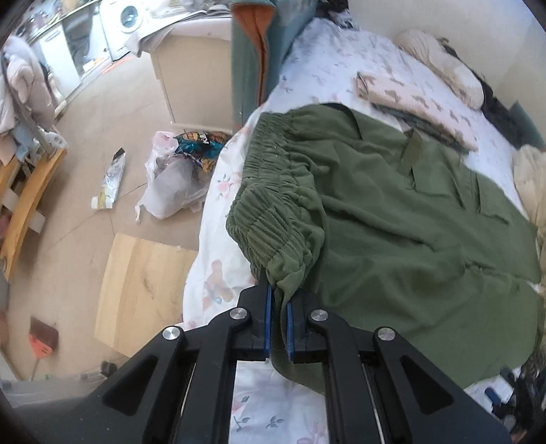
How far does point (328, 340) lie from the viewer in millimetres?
64

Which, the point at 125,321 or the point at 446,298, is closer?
the point at 446,298

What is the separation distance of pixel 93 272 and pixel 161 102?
0.969 meters

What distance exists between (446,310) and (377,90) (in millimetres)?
420

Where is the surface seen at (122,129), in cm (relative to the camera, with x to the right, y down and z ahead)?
(-84.3, -50.9, 91.7)

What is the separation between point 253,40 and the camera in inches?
9.12

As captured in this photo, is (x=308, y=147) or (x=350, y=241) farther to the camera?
(x=308, y=147)

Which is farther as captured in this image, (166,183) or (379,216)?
(166,183)

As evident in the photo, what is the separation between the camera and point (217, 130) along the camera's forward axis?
0.724m

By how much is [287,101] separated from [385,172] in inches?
8.13

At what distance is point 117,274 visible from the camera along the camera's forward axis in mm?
521

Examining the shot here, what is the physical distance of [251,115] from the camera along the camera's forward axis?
326mm

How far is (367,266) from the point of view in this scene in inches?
8.19

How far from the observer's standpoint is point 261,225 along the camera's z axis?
0.138m

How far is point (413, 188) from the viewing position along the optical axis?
312mm

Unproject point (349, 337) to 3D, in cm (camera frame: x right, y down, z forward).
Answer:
(2.6, 3.9, 6.3)

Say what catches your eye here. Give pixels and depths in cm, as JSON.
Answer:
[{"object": "white floral sheet", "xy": [213, 273], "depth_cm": 23.2}, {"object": "ribbed elastic waistband", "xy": [266, 224], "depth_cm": 13.8}, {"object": "wooden board", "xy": [142, 291], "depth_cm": 51.0}, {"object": "plastic bag", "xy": [171, 188], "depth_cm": 67.9}, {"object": "cabinet", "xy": [195, 75], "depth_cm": 51.6}]

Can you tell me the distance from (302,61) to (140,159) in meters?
0.810
